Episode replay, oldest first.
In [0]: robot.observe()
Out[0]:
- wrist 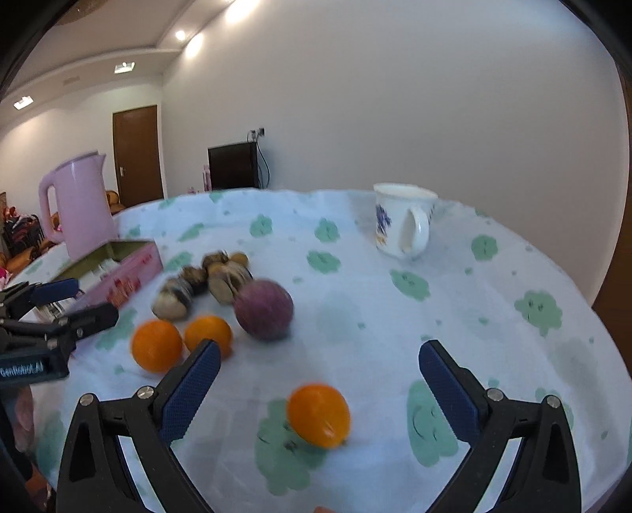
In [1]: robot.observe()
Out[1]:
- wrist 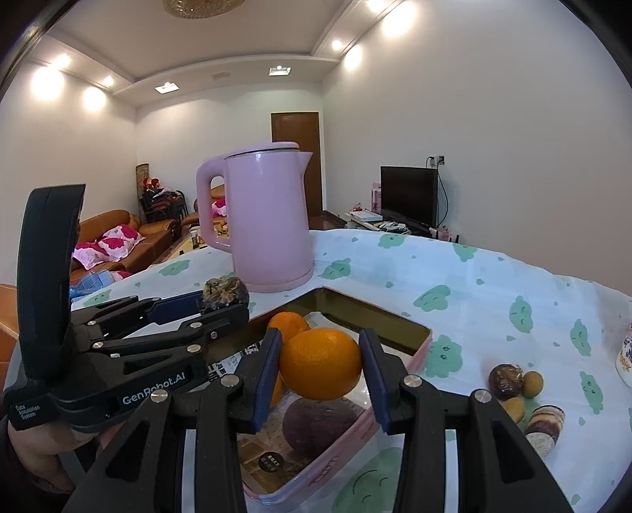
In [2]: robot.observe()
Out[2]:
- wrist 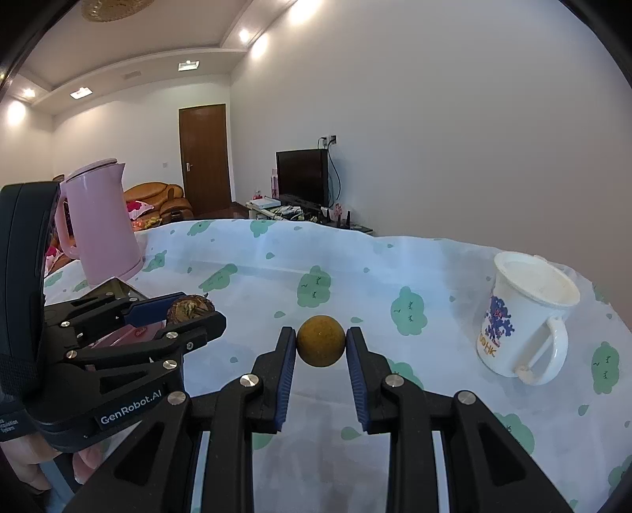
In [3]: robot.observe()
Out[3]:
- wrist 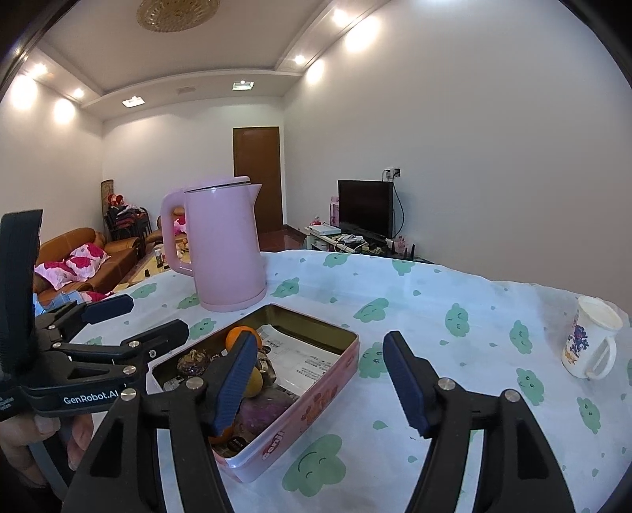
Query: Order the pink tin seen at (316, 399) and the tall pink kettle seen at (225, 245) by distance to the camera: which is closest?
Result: pink tin
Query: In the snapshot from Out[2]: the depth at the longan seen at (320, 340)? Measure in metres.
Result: 0.116
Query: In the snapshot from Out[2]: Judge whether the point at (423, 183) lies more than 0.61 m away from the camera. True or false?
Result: true
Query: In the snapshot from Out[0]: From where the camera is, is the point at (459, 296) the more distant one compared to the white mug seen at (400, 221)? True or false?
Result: false
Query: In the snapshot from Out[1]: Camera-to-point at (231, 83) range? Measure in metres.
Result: 3.115
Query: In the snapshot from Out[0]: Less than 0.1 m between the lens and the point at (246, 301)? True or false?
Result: false
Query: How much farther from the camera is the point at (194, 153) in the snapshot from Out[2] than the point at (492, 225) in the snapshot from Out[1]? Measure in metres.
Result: 2.243
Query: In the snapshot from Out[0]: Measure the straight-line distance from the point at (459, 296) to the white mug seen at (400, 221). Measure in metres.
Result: 0.129
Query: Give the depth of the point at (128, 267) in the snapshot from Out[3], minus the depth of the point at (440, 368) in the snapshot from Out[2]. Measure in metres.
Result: 2.068
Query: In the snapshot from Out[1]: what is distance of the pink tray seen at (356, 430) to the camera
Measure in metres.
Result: 0.122
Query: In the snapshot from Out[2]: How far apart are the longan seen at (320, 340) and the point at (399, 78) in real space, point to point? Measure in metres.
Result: 1.517
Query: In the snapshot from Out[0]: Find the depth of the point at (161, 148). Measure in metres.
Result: 3.166
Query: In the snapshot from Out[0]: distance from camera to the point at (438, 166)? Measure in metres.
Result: 1.036
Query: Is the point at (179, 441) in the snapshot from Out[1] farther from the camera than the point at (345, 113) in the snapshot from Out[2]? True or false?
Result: false
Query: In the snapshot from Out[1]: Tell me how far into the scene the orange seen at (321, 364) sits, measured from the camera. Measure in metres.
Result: 0.099
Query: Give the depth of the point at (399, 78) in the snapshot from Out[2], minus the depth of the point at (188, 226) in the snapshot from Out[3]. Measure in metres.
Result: 0.623
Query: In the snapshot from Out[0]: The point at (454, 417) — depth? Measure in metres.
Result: 0.067
